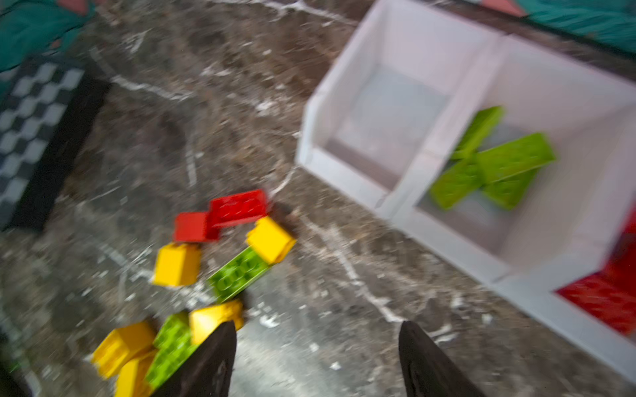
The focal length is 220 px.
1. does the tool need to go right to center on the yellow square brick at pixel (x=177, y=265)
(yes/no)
No
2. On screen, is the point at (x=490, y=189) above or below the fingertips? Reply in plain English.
The point at (x=490, y=189) appears above the fingertips in the image.
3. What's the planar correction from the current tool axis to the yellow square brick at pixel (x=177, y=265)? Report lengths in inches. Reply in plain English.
To center the yellow square brick at pixel (x=177, y=265) on the tool axis, the gripper moves 6.3 inches to the left and 3.4 inches down.
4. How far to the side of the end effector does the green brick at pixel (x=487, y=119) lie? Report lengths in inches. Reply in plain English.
Taken left-right from the claw, the green brick at pixel (x=487, y=119) is located 7.0 inches to the right.
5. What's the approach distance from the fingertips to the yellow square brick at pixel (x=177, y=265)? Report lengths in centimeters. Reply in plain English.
The axial distance from the jaws to the yellow square brick at pixel (x=177, y=265) is 13.5 centimeters.
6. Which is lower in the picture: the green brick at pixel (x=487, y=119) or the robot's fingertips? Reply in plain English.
In the picture, the robot's fingertips appear lower than the green brick at pixel (x=487, y=119).
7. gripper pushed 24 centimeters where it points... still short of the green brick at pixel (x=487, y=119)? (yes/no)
No
